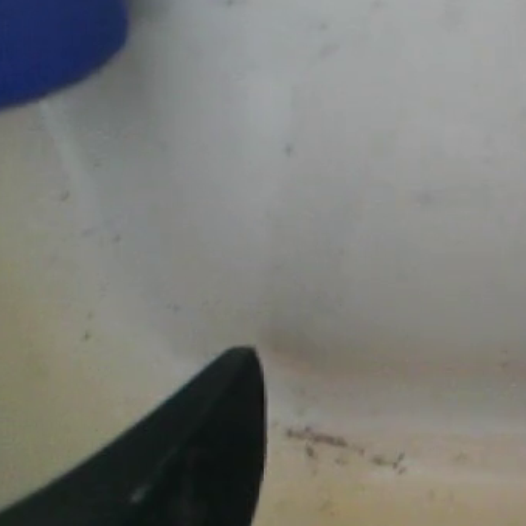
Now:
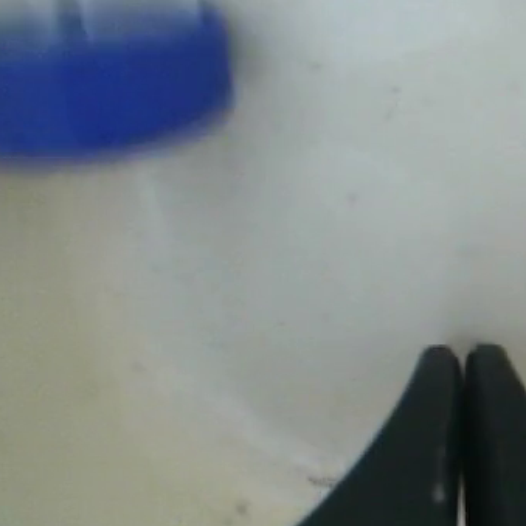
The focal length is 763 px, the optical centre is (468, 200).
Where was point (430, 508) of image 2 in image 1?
on the gripper
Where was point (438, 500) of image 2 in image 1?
on the gripper
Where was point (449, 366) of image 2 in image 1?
on the gripper
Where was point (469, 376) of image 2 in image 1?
on the gripper
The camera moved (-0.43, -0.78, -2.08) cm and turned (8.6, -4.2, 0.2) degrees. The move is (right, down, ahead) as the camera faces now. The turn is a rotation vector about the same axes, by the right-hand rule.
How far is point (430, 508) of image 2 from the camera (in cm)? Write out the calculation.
Match in image 1: it moves with the camera, so can't triangulate
Depth ≈ 7.4 cm
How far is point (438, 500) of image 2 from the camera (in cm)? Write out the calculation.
Match in image 1: it moves with the camera, so can't triangulate
Depth ≈ 7.6 cm
